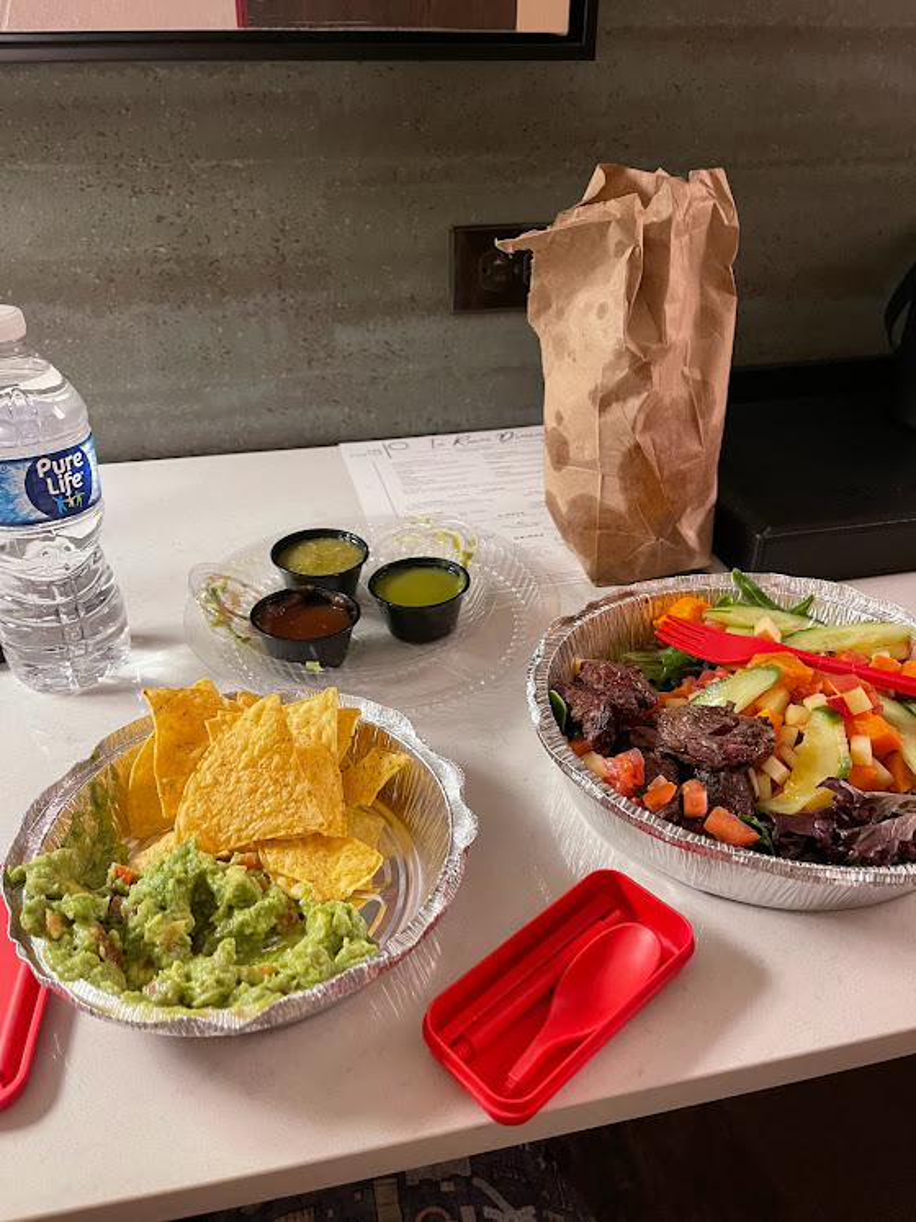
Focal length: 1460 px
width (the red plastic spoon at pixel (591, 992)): 1.1 in
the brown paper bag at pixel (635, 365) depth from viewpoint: 31.7 in
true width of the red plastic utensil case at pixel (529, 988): 2.3 in
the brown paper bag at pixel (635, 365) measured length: 9.1 in
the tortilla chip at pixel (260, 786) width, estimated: 2.9 in
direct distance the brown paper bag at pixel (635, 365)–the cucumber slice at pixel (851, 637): 7.4 in
